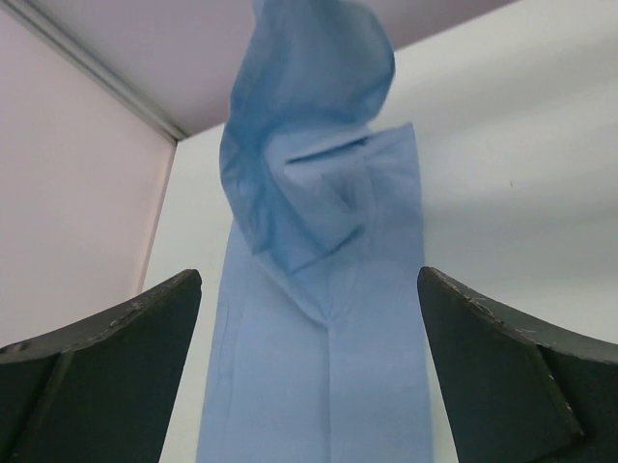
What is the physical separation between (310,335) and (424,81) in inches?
14.06

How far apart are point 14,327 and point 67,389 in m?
0.50

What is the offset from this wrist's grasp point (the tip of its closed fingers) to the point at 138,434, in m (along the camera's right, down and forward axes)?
(-0.043, 0.036, -0.053)

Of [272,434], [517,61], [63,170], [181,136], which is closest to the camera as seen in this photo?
[272,434]

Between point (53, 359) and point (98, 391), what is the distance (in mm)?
16

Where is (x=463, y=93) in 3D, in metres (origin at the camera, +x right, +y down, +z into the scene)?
(0.189, -0.165, 0.455)

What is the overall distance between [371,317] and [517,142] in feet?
0.79

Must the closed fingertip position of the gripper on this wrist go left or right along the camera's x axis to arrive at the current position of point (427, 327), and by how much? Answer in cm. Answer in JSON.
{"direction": "right", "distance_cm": 4.7}

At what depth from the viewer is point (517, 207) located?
36.3 cm

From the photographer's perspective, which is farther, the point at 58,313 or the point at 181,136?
the point at 181,136

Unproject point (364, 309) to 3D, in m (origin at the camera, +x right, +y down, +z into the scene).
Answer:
(0.056, 0.081, 0.373)

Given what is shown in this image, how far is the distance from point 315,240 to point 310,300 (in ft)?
0.24

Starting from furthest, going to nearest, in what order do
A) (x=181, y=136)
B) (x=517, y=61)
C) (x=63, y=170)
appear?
(x=181, y=136), (x=63, y=170), (x=517, y=61)

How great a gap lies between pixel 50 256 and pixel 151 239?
0.17 m

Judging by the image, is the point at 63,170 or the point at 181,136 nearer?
the point at 63,170

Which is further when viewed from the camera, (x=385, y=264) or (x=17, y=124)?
(x=17, y=124)

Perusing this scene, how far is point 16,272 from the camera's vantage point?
0.47m

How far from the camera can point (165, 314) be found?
0.11m

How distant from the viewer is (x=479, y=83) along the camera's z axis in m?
0.45

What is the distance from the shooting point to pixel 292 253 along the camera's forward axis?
0.44 m

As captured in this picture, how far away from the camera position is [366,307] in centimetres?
37.4

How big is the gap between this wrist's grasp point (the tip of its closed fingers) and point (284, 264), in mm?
294

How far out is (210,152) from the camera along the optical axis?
66.9cm

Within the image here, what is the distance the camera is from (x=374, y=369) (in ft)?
1.12

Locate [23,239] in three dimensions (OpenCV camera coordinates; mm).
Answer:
(-370, 16, 481)

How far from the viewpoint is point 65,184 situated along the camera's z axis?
1.800 feet

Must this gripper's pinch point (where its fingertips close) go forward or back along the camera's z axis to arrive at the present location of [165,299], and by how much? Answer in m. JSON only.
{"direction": "back", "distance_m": 0.035}
